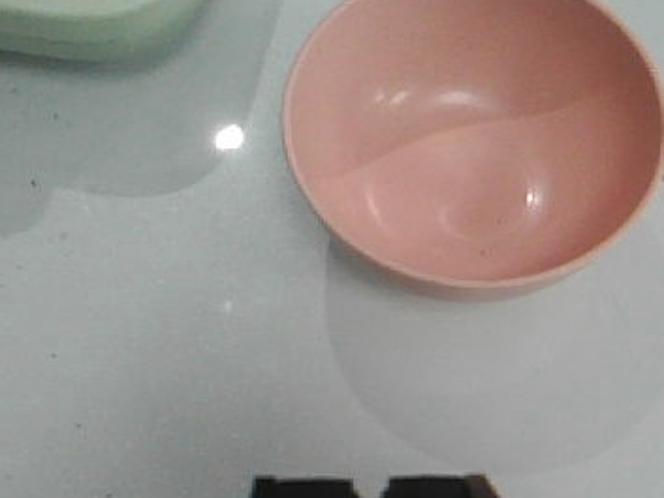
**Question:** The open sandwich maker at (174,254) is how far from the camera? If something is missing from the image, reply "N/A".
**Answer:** N/A

**Question:** Locate a pink bowl and estimate the distance from the camera (cm). If something is missing from the image, reply "N/A".
**Answer:** (476,123), 36.7 cm

**Question:** Compute the norm of the vector from the spot at (625,241) to the spot at (87,256).
**Answer:** approx. 21.4 cm

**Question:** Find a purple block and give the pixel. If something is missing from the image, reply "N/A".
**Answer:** N/A

